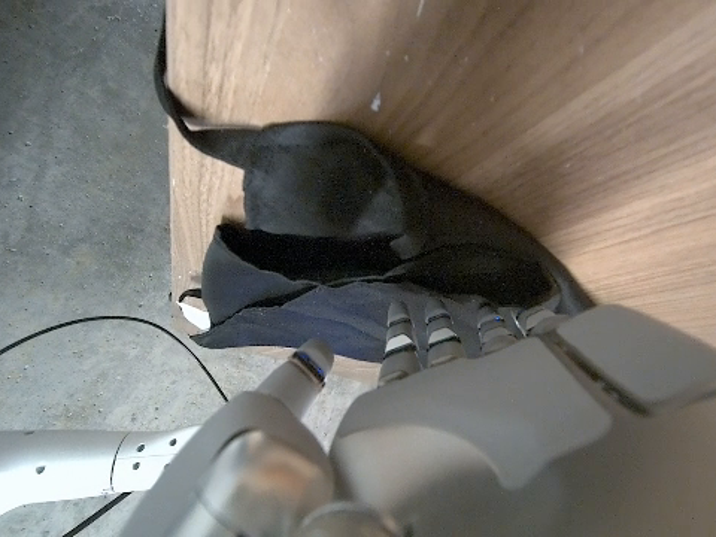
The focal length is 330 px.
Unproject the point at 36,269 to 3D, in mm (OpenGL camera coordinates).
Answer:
(-689, -3, -813)

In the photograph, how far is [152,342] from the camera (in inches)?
34.07

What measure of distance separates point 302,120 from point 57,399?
93.2 cm

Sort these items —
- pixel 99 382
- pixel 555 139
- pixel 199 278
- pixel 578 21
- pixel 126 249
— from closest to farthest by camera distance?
pixel 578 21 → pixel 555 139 → pixel 199 278 → pixel 99 382 → pixel 126 249

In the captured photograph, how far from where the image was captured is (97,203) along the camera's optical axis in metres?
0.889

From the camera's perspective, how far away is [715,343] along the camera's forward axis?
203 millimetres

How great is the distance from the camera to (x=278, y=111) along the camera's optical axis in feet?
0.431

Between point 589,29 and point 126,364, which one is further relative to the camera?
point 126,364

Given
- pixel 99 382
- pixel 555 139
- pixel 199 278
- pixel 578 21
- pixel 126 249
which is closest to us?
pixel 578 21

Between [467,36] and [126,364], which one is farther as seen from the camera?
[126,364]

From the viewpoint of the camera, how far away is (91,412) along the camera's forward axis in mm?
790

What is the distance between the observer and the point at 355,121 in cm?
12.5

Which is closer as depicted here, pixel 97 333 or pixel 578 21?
pixel 578 21

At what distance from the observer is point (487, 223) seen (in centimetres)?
13.9

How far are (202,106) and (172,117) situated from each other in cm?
1.2

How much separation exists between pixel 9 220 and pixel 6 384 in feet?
1.044

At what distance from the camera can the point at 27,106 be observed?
877 mm

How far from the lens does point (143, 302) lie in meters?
0.877

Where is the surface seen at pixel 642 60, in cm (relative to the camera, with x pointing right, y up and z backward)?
(7.3, 4.9, -7.8)

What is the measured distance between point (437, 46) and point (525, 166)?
0.174 ft

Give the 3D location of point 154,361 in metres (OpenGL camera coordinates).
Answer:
(-0.481, -0.207, -0.857)

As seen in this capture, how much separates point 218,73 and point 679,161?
0.159 metres

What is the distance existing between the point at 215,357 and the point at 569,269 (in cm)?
90.8
